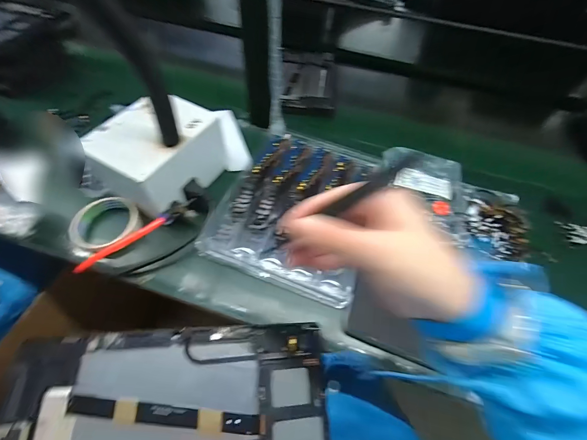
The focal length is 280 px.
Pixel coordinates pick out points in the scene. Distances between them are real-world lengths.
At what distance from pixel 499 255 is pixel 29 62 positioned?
0.983 metres

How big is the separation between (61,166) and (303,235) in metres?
0.474

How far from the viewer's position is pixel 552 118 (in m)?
1.045

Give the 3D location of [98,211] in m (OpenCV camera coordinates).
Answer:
(-0.301, -0.014, 0.435)

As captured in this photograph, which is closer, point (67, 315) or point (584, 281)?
point (584, 281)

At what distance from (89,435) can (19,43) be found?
751 millimetres

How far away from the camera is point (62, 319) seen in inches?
23.32

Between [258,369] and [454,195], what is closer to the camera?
[258,369]

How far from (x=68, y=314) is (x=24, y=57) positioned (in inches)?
21.74

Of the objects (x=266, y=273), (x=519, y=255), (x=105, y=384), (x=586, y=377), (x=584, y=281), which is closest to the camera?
(x=586, y=377)

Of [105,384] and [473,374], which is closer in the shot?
[473,374]

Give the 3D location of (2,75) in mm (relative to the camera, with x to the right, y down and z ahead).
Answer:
(-582, -289, 565)

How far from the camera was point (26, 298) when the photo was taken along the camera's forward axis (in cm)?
53.2

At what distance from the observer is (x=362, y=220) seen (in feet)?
0.569

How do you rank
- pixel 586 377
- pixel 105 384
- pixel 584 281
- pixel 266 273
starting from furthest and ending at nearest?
pixel 584 281
pixel 266 273
pixel 105 384
pixel 586 377

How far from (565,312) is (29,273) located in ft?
2.453

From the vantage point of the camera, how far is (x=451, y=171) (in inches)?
19.68

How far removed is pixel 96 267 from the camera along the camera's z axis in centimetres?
40.7

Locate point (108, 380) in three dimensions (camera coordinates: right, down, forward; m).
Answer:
(-0.143, 0.124, 0.219)

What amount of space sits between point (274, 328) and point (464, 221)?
36.3 centimetres

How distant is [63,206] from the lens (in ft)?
1.509

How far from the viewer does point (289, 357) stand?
254 millimetres

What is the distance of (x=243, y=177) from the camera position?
0.451m
